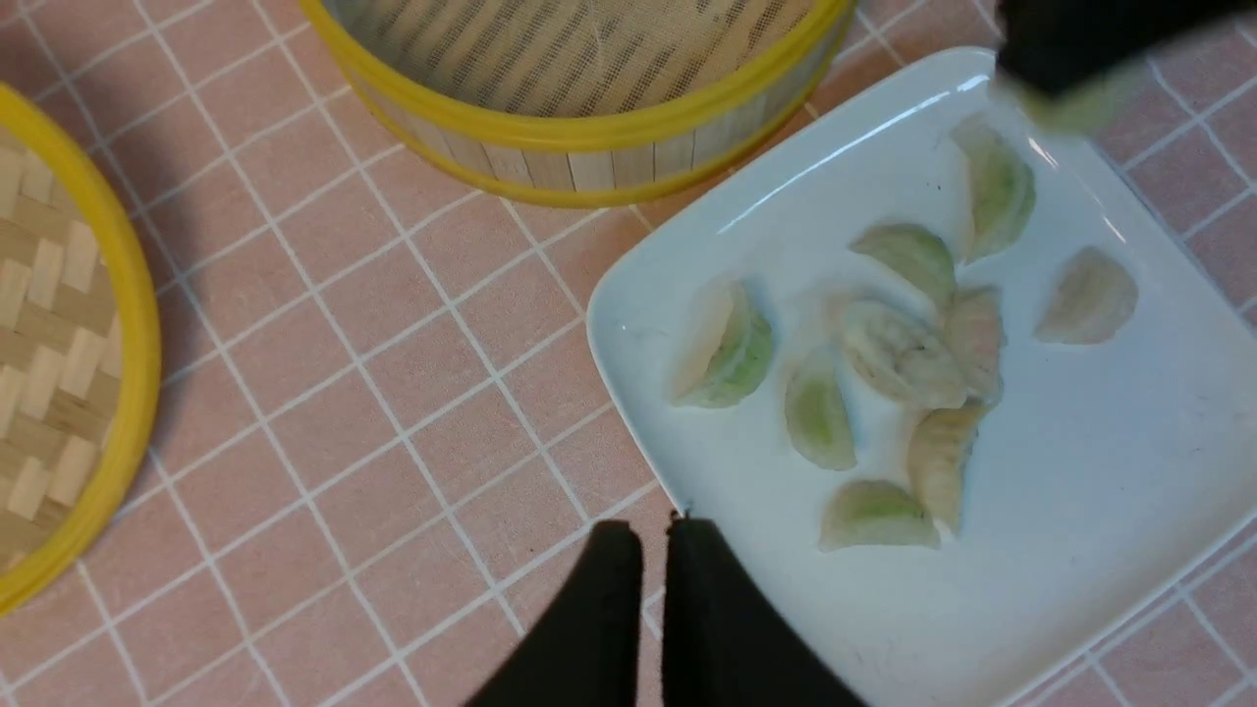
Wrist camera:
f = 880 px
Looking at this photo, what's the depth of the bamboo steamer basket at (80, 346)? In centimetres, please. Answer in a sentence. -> Its depth is about 37.7 centimetres.
